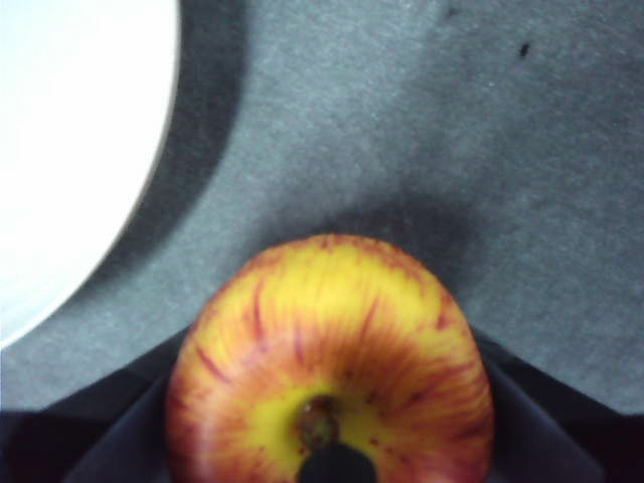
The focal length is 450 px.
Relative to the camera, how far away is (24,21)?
13.7cm

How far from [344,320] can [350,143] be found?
75mm

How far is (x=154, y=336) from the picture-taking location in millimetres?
147

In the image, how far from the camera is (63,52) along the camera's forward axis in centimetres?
13.6

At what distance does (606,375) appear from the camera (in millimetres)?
142

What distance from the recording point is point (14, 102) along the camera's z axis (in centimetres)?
13.9

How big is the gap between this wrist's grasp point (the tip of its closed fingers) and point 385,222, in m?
0.037

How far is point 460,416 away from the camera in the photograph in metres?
0.082

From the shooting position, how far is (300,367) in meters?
0.079

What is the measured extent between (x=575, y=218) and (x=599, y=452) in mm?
86

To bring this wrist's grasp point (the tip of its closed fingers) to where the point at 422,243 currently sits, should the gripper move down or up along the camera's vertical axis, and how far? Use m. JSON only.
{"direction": "up", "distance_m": 0.025}

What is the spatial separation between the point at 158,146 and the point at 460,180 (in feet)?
0.287

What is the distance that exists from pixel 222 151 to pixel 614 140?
11.9cm

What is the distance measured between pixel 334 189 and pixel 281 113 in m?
0.029

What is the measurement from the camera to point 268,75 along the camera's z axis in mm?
140

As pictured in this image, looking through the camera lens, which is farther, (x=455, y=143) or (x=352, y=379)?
(x=455, y=143)

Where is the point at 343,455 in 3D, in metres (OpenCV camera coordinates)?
(0.002, 0.029, 0.062)

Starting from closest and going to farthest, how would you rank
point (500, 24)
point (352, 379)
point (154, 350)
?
point (352, 379), point (154, 350), point (500, 24)

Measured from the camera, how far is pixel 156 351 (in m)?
0.105

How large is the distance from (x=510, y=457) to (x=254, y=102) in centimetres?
11.6

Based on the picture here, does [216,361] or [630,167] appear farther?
[630,167]

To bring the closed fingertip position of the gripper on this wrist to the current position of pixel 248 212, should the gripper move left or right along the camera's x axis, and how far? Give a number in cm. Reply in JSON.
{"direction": "left", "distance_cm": 2.6}

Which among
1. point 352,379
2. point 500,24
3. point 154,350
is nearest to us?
point 352,379

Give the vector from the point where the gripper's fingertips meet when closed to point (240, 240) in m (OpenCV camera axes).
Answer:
(-0.028, -0.026, 0.010)

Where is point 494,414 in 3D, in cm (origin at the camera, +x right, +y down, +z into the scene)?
(3.6, 3.8, 9.8)

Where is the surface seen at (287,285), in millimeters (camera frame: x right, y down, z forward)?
(-8, 8, 83)

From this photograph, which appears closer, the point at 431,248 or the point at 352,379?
the point at 352,379
